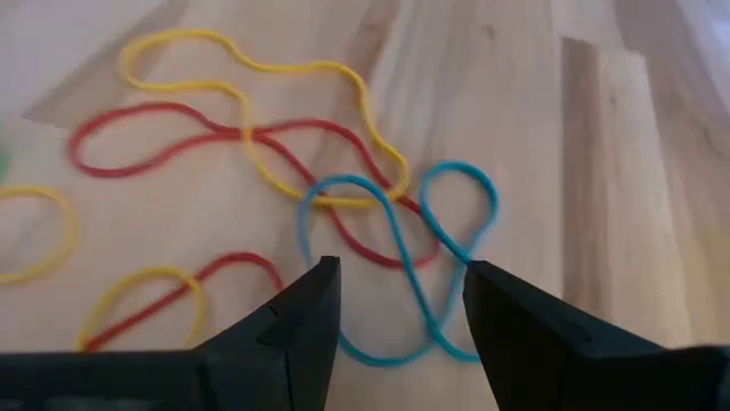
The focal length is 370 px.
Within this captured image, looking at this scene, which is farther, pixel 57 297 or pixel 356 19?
pixel 356 19

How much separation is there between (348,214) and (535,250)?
0.225ft

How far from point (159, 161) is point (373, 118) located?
0.09m

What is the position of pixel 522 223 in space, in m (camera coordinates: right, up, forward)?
(0.057, -0.006, 0.138)

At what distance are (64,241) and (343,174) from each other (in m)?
0.10

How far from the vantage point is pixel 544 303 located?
0.244ft

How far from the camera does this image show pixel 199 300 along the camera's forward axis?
0.374 ft

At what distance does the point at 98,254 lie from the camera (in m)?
0.12

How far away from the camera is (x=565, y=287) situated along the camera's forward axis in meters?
0.13

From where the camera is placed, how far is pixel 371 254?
4.98 inches

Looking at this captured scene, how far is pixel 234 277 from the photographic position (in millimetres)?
119

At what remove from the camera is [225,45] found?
0.576ft

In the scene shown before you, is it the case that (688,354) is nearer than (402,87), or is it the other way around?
(688,354)

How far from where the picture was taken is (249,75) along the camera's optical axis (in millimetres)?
166

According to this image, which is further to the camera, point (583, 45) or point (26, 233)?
point (583, 45)

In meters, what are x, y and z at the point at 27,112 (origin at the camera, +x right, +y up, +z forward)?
(-0.137, 0.038, 0.146)

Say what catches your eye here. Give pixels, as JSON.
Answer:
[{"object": "blue band", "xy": [405, 254]}]

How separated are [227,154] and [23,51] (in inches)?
4.40
